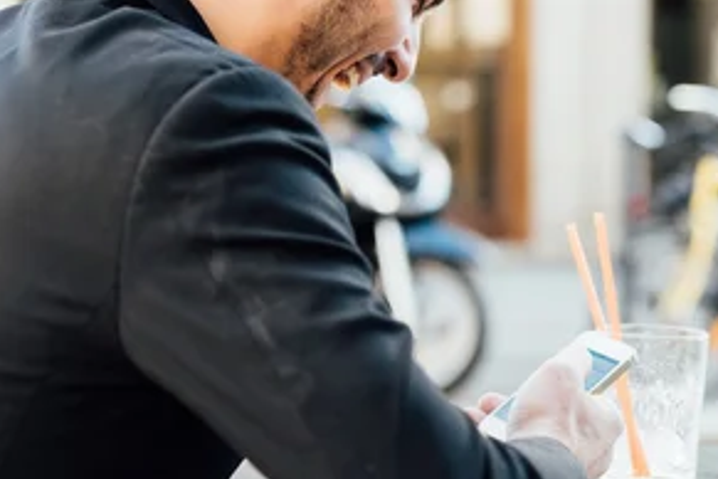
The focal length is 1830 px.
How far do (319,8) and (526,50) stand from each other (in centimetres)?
1159

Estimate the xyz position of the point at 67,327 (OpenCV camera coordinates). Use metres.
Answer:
(-0.21, 0.06, 1.29)

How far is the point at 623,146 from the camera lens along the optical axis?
12.6m

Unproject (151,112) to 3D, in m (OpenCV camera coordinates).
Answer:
(-0.15, -0.09, 1.29)

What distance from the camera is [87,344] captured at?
129cm

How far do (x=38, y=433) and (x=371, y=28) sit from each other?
1.65 feet

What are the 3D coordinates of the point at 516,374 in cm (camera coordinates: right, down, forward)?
(66, 56, 766)

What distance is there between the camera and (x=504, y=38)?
13300mm

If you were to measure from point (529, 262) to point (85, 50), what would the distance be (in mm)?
11431

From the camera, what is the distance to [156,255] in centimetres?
125

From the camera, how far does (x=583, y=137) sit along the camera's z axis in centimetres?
1295

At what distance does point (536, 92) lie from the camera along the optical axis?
13.0 meters

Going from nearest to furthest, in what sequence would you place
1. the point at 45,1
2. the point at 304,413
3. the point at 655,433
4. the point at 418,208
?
1. the point at 304,413
2. the point at 45,1
3. the point at 655,433
4. the point at 418,208

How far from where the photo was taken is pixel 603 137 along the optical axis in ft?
42.5

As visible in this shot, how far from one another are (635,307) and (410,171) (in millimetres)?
1575

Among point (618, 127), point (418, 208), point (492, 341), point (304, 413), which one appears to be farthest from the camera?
point (618, 127)

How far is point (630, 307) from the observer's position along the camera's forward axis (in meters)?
8.05

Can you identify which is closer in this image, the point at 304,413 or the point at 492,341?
the point at 304,413

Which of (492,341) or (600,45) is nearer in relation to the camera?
(492,341)

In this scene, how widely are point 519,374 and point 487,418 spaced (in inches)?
240

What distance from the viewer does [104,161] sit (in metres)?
1.28

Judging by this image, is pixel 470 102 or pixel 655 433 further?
pixel 470 102

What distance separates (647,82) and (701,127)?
5.78m
